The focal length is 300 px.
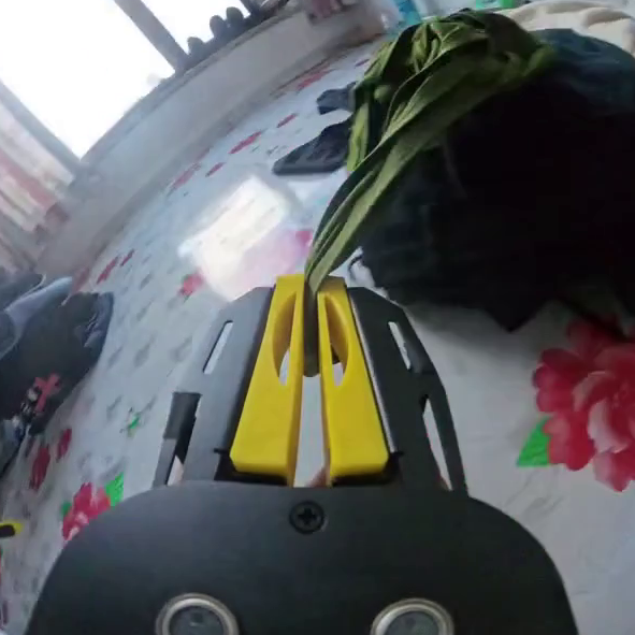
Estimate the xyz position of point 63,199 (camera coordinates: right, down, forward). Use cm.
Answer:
(-168.7, -74.3, 145.7)

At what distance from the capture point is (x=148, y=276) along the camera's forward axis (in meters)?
0.852

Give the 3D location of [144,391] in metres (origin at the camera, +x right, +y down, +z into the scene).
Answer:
(-0.348, 0.159, 0.546)

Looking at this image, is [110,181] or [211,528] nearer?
[211,528]

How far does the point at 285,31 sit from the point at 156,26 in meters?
0.877

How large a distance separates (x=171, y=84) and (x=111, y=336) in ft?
5.504

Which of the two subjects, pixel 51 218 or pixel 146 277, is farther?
pixel 51 218

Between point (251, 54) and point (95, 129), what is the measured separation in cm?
116.0

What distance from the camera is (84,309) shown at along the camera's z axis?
0.813 m

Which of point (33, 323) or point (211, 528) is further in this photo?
point (33, 323)

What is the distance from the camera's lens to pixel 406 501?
0.166ft

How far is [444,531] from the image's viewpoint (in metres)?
0.046

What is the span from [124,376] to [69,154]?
176.4 centimetres

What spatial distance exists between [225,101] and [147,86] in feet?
1.823

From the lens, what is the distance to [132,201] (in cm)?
169.7

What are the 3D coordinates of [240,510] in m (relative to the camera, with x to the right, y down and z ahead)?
(-0.013, 0.036, 0.049)

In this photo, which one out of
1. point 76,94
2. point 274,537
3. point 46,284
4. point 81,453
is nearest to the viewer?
point 274,537

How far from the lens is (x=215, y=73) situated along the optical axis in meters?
1.440

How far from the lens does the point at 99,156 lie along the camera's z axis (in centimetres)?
144.0

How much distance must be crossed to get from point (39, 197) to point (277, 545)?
2380 millimetres

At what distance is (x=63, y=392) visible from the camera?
729 mm

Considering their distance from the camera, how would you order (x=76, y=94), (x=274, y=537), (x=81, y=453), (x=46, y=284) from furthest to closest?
(x=76, y=94)
(x=46, y=284)
(x=81, y=453)
(x=274, y=537)

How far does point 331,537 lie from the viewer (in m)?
0.046
